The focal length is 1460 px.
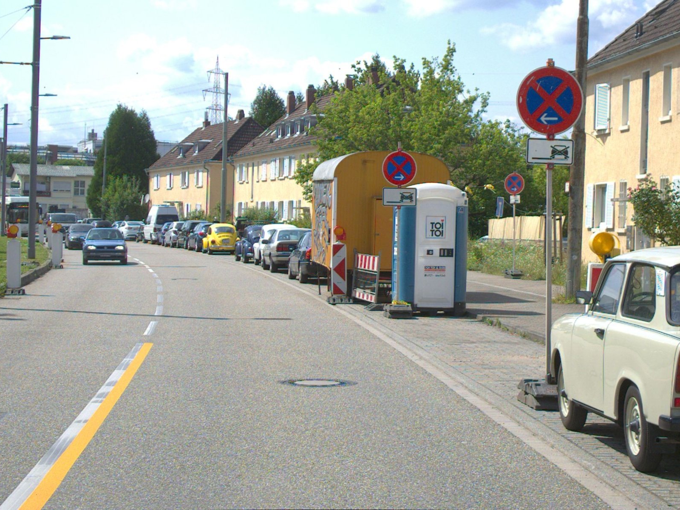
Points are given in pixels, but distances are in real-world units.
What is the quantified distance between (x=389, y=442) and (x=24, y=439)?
2.64 metres

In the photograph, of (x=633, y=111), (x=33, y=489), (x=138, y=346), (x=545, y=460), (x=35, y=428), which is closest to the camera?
(x=33, y=489)

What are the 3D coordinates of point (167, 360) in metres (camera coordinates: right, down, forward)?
(-1.99, 1.21, 16.84)

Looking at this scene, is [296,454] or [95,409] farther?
[95,409]

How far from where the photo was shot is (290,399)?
43.3ft

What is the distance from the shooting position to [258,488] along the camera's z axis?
8.69 meters

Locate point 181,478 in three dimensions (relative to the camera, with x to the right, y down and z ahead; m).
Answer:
(-0.97, 1.36, 8.93)

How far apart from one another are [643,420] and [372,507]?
214 centimetres

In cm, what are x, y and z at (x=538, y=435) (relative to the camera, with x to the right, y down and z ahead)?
(153, 139, 1128)

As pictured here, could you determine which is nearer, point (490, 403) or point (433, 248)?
point (490, 403)

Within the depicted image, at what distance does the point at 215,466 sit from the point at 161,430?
1747mm

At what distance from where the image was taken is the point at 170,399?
13180mm

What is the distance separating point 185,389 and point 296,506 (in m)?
5.99

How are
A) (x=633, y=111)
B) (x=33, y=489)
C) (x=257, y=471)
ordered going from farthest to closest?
1. (x=633, y=111)
2. (x=257, y=471)
3. (x=33, y=489)

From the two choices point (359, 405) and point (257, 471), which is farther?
point (359, 405)

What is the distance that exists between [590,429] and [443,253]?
47.0ft

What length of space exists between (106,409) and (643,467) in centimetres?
483

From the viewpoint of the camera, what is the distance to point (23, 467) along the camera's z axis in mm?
9328

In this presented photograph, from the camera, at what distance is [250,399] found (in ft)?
43.1

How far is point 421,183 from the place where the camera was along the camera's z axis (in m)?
25.0

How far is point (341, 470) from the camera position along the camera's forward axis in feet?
30.6

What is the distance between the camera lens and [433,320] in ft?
80.2

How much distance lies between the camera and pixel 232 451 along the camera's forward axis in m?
10.0
